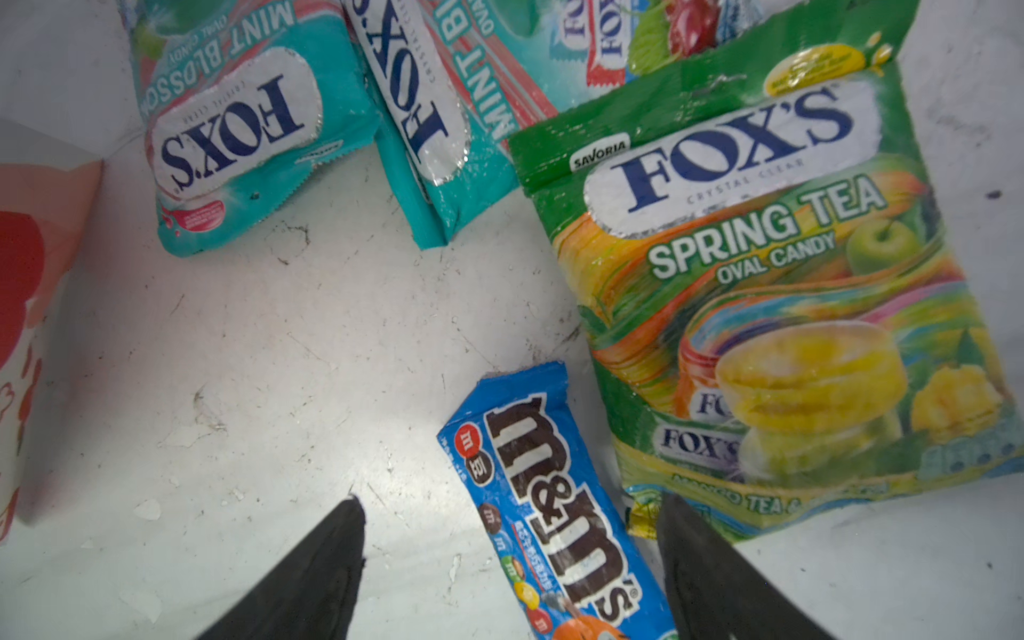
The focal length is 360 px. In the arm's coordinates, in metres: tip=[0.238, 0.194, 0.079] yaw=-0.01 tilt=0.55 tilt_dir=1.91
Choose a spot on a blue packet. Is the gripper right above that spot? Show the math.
Blue packet: at (581, 578)
Where the gripper would land: (526, 455)
Error right in the image ≈ 0.020 m
Error up in the image ≈ -0.040 m
Image right, in the arm's axes = (cos(yaw), sin(yaw)) = (cos(-0.01), sin(-0.01)) = (1.000, -0.010)
Image up, in the arm's axes = (-sin(yaw), cos(yaw)) = (0.010, 1.000)
Move = error right × image right + error up × image up = 0.020 × (1.000, -0.010) + (-0.040) × (0.010, 1.000) = (0.020, -0.040) m
Target = tip + move = (0.238, 0.194) + (0.020, -0.040) = (0.258, 0.154) m
Distance to move = √(0.020² + (-0.040)²) = 0.045 m
Lined up (within 0.02 m)? 0.045 ≥ 0.02, so no
